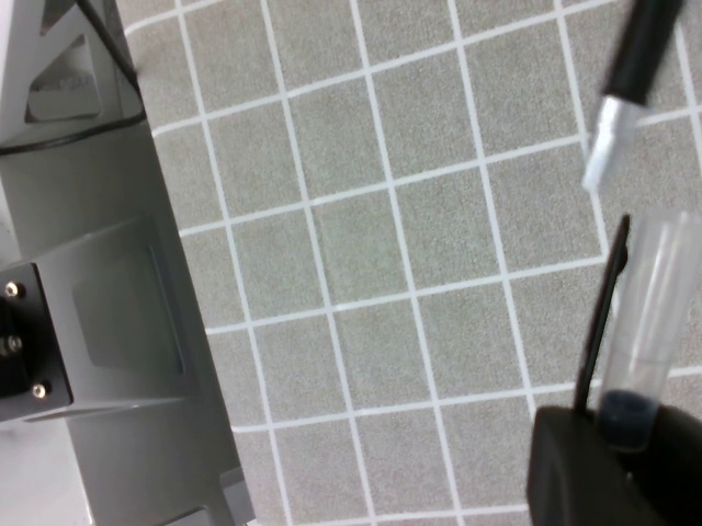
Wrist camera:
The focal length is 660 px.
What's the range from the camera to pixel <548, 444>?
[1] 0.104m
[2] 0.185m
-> [1]
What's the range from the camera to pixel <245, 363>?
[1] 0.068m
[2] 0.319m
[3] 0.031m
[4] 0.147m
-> [2]
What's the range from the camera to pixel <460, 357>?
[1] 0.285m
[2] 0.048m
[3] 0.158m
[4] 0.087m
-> [1]
